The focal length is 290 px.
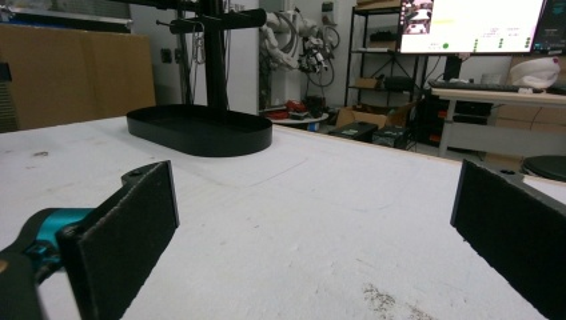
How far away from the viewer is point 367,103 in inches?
136.88

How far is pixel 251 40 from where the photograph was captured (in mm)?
2378

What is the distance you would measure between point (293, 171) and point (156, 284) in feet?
0.686

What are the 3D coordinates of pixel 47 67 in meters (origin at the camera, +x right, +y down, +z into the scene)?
(-1.326, -0.520, 1.621)

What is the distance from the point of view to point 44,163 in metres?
0.369

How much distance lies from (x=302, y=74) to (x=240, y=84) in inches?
54.84

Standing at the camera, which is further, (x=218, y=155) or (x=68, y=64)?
(x=68, y=64)

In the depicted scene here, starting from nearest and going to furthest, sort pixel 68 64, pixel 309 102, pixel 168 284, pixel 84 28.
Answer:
pixel 168 284, pixel 68 64, pixel 84 28, pixel 309 102

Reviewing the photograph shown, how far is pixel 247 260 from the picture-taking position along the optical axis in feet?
0.657

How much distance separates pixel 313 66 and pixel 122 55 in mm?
1996

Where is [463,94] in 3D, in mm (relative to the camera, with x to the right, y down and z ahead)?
(771, -280, 1228)

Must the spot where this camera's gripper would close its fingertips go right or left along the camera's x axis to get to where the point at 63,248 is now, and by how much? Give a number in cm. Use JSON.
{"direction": "left", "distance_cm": 4.9}

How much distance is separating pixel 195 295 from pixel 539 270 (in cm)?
16.2

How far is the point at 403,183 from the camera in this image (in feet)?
1.069

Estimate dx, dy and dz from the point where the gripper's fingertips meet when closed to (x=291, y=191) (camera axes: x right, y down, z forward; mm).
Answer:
(0, 27, 190)

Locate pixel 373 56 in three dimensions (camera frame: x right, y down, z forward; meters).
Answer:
(1.025, -1.170, 3.287)

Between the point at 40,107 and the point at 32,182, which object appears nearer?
the point at 32,182

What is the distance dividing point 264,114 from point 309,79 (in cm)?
86.1

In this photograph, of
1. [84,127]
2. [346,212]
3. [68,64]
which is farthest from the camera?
[68,64]

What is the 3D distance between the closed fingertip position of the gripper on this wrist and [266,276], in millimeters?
102

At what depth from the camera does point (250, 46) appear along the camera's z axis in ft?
7.811

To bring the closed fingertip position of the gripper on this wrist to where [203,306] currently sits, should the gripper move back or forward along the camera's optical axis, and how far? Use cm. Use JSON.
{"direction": "forward", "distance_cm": 5.1}

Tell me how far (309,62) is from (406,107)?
1.197 meters

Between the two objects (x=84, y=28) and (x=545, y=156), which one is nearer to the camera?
(x=545, y=156)

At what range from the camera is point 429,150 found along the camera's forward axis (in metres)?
2.567

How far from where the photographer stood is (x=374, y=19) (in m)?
3.187

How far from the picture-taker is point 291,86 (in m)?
3.380
